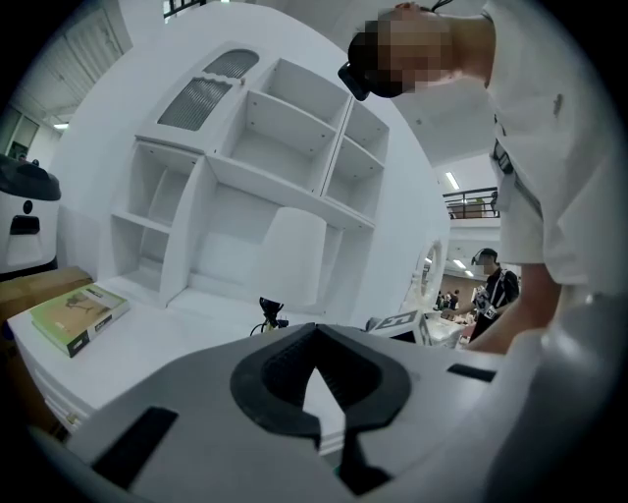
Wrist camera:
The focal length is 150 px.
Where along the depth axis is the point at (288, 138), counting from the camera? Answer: 62.3 cm or so.
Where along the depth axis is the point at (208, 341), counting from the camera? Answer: 31.3 cm or so.
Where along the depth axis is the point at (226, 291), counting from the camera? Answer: 60.2 cm or so.
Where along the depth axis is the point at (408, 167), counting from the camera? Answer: 111.1 cm or so.
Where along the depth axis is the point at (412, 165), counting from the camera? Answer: 114.3 cm or so.
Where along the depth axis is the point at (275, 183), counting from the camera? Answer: 47.2 cm or so.
